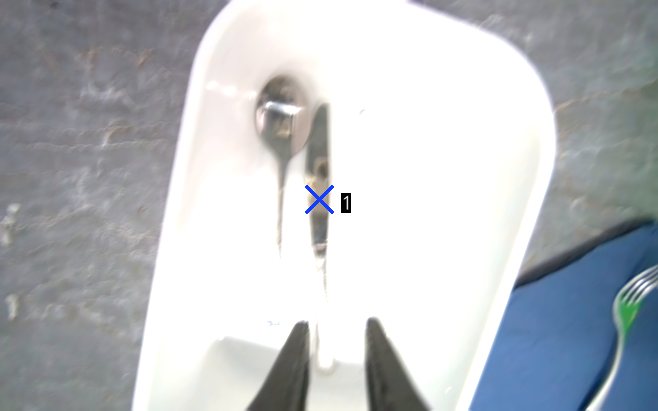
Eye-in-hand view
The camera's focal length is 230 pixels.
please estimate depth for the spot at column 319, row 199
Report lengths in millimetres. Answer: 166
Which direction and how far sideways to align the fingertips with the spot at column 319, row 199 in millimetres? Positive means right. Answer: -8
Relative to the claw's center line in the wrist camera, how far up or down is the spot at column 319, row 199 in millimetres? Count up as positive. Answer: +15
